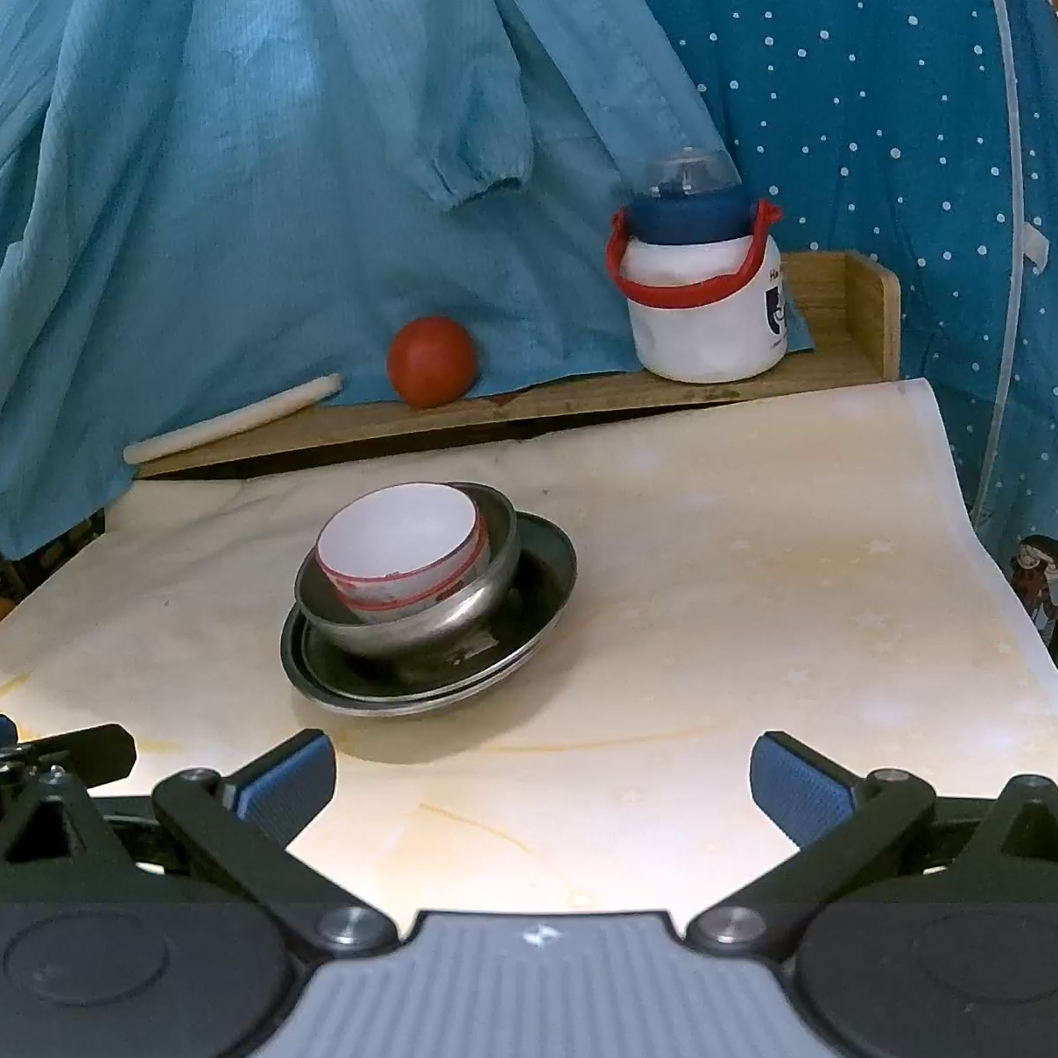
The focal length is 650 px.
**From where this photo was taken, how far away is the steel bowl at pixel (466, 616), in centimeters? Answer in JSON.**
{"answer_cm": 30.5}

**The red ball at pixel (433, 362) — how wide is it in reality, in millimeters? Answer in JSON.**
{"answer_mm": 70}

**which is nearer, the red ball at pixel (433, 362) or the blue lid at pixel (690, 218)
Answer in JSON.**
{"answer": "blue lid"}

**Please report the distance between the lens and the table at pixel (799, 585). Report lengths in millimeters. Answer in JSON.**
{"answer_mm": 344}

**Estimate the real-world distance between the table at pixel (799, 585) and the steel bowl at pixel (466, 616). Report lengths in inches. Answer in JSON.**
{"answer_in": 7.3}

